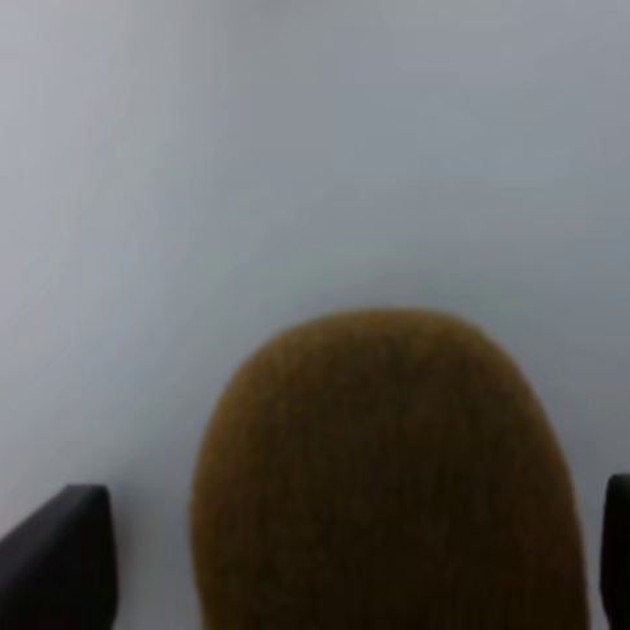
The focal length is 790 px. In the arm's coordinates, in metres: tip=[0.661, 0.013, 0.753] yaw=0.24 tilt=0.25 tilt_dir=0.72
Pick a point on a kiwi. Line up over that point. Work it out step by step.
Kiwi: pixel (373, 448)
Where the gripper would land: (363, 523)
Error right in the picture ≈ -0.003 m
Error up in the picture ≈ 0.018 m
Picture right, in the arm's axes = (cos(yaw), sin(yaw)) = (cos(0.24), sin(0.24)) = (0.971, 0.238)
Picture up, in the arm's axes = (-sin(yaw), cos(yaw)) = (-0.238, 0.971)
Move = error right × picture right + error up × picture up = -0.003 × (0.971, 0.238) + 0.018 × (-0.238, 0.971) = (-0.007, 0.017) m
New position = tip + move = (0.661, 0.013) + (-0.007, 0.017) = (0.654, 0.030) m
Distance to move = √((-0.007)² + 0.017²) = 0.018 m
Already lined up (within 0.02 m)? 0.018 < 0.02, so yes
